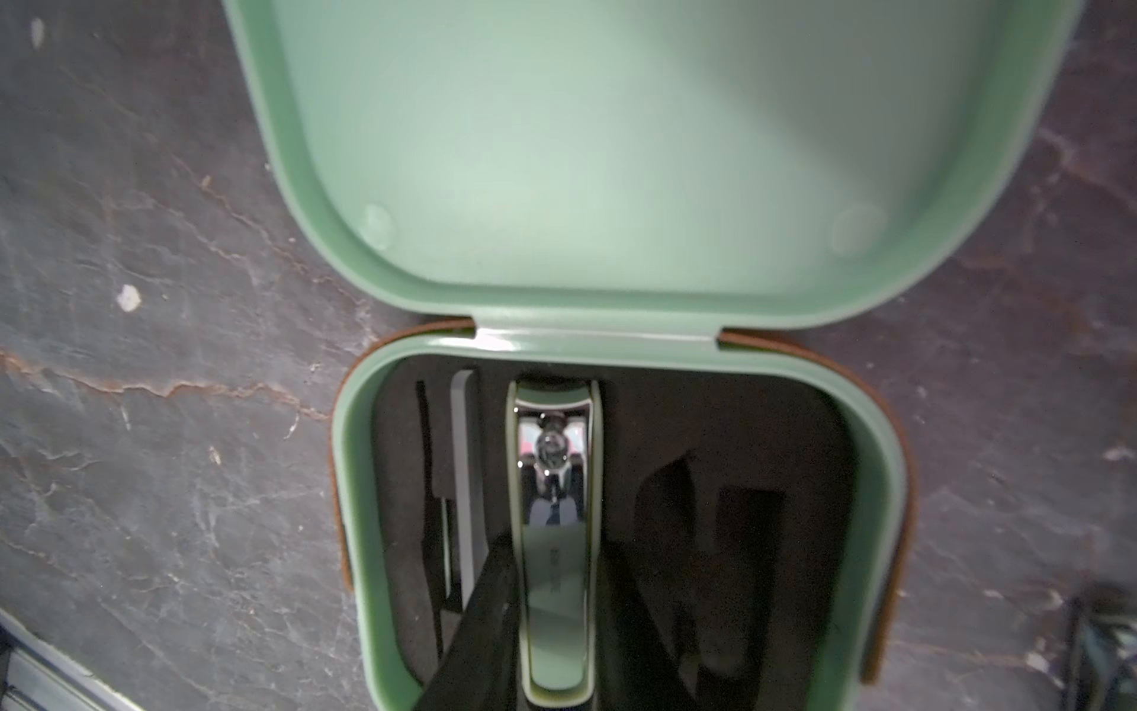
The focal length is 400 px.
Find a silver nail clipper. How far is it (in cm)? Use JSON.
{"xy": [551, 416], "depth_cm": 7.4}
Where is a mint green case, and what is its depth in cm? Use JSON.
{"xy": [617, 176], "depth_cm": 6.3}
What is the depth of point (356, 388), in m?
0.082
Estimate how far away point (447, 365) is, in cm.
7.9
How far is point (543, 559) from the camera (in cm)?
8.2
